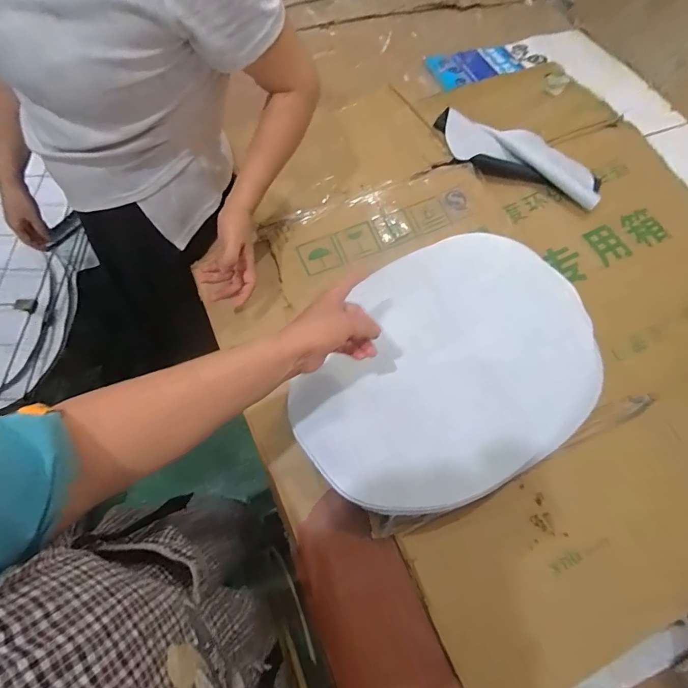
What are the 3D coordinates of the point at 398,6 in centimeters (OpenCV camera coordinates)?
(14.8, -92.2, 110.7)

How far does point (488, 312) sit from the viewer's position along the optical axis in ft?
1.99

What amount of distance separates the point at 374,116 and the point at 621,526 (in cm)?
85.0

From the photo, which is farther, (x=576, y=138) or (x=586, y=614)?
(x=576, y=138)

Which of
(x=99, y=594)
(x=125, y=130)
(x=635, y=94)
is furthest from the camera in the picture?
(x=635, y=94)

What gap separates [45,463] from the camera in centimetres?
27.3

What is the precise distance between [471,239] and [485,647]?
57.2 cm

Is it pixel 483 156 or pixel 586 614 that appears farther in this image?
pixel 483 156

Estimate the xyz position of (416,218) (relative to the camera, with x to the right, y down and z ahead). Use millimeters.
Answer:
(137, -239, 771)

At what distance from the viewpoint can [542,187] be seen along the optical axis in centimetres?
81.6

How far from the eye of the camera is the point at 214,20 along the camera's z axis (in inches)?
17.91

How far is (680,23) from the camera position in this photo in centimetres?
91.6

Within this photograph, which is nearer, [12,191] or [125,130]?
[125,130]

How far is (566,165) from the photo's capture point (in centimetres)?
80.3

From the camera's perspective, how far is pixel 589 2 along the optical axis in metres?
1.06

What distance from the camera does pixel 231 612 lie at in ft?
1.43

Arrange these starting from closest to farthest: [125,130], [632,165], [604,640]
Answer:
1. [604,640]
2. [125,130]
3. [632,165]

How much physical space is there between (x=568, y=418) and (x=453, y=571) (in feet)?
0.93

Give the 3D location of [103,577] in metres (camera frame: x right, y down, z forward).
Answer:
(-0.158, 0.153, 0.265)

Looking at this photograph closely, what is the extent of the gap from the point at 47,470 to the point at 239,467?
1.06m

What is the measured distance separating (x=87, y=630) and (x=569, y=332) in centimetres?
61.9

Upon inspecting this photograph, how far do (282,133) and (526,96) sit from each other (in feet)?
2.30

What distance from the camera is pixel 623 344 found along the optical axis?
0.71m
